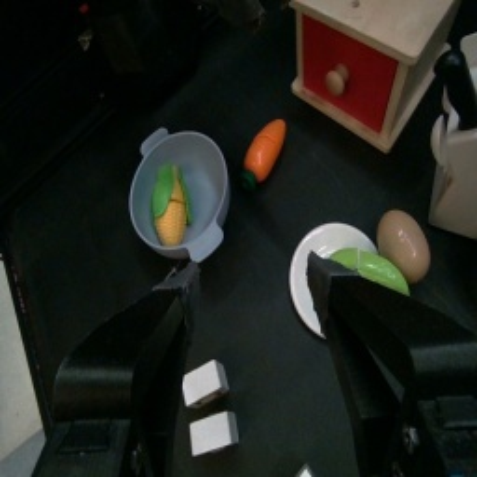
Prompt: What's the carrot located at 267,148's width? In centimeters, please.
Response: The breadth of the carrot located at 267,148 is about 4.2 centimeters.

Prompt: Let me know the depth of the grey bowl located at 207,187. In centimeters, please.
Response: Looking through the camera, the grey bowl located at 207,187 is about 43.6 centimeters away.

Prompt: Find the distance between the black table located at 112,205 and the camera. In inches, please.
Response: The black table located at 112,205 is at a depth of 19.0 inches.

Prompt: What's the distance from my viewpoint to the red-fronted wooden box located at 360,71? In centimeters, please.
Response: The red-fronted wooden box located at 360,71 appears at a camera distance of 37.8 centimeters.

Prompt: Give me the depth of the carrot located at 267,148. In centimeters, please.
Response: The estimated depth of the carrot located at 267,148 from the camera is 42.5 centimeters.

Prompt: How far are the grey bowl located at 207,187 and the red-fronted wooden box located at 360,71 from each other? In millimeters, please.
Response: A string stretched from the grey bowl located at 207,187 to the red-fronted wooden box located at 360,71 would measure 238 millimeters.

